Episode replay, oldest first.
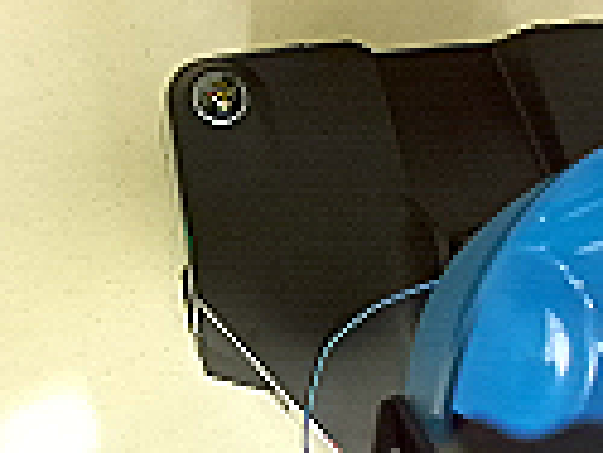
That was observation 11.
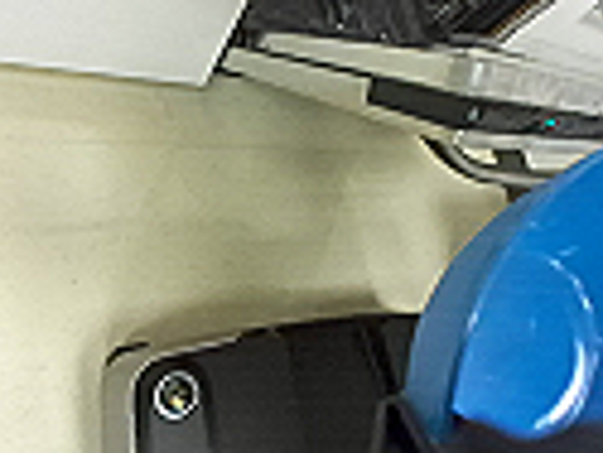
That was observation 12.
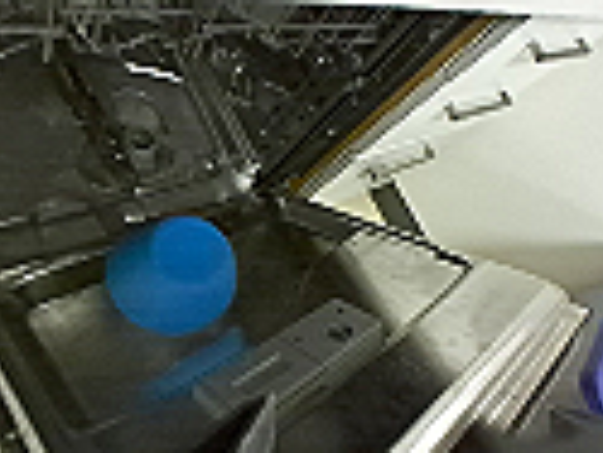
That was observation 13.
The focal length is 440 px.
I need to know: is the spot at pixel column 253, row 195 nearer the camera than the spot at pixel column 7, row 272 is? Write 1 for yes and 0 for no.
0
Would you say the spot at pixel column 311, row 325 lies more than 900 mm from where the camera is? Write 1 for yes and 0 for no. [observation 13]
0
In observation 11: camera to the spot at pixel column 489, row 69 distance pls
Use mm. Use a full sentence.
The z-distance from the camera to the spot at pixel column 489, row 69 is 516 mm.
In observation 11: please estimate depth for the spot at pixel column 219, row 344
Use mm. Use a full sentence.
The picture puts the spot at pixel column 219, row 344 at a depth of 404 mm.
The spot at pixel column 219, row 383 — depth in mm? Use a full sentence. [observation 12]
The distance from the camera to the spot at pixel column 219, row 383 is 625 mm.
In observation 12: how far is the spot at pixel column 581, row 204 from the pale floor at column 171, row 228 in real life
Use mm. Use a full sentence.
The pale floor at column 171, row 228 and the spot at pixel column 581, row 204 sit about 860 mm from each other.
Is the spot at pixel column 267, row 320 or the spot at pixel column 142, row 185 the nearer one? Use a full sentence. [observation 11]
Of the spot at pixel column 142, row 185 and the spot at pixel column 267, row 320, the one nearer the lens is the spot at pixel column 267, row 320.
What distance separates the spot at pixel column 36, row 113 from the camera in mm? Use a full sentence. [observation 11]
The camera is separated from the spot at pixel column 36, row 113 by 726 mm.
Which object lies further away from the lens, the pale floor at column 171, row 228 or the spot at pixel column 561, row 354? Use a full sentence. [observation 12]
For the pale floor at column 171, row 228 versus the spot at pixel column 561, row 354, the deeper object is the pale floor at column 171, row 228.
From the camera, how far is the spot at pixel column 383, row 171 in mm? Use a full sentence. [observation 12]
The range from the camera to the spot at pixel column 383, row 171 is 1242 mm.
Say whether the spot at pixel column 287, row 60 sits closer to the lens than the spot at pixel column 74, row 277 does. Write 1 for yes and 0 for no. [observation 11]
1
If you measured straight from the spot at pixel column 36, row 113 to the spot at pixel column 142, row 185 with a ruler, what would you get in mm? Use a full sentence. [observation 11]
In the real scene, the spot at pixel column 36, row 113 and the spot at pixel column 142, row 185 are separated by 204 mm, point to point.
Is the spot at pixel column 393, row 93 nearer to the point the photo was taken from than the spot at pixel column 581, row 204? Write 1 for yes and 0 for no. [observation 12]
0
